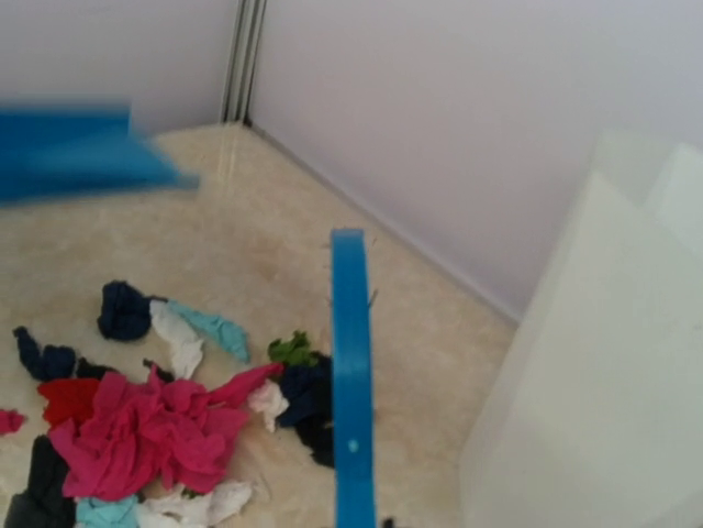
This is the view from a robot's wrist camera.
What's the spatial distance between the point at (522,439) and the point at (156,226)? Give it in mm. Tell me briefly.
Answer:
As the crow flies, the point at (522,439) to the point at (156,226) is 458mm.
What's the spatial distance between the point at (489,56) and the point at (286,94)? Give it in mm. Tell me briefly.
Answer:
As the crow flies, the point at (489,56) to the point at (286,94) is 358mm.
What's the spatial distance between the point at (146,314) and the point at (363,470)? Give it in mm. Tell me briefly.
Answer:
As the crow flies, the point at (146,314) to the point at (363,470) is 431mm.
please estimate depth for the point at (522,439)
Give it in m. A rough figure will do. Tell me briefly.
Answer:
Along the camera's viewing axis, the point at (522,439) is 0.33m out.
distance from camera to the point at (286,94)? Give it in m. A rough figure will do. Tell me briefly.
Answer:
The distance from the camera to the point at (286,94) is 0.84m.
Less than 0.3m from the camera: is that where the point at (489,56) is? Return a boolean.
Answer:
False
